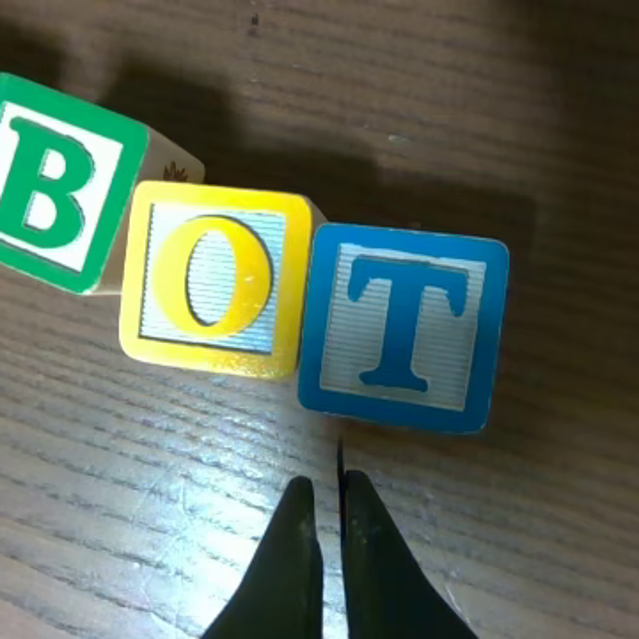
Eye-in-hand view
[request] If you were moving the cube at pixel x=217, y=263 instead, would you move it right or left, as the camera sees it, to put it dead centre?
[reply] right
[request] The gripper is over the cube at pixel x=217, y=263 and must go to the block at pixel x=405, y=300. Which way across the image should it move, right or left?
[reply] right
